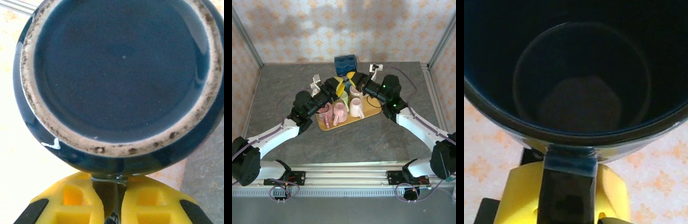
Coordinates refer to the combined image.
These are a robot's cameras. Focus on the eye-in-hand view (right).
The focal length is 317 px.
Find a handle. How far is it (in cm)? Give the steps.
Pixel: (565, 214)
Endpoints: (538, 206), (594, 209)
Size in the image = sqrt((594 - 538)^2 + (209 - 206)^2) = 56 px
True size: about 1.5 cm
Distance from the camera = focal length * true size / size in the image = 317 * 1.5 / 56 = 8.5 cm
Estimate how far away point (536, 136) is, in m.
0.08
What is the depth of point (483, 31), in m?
0.12
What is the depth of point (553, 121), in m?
0.15
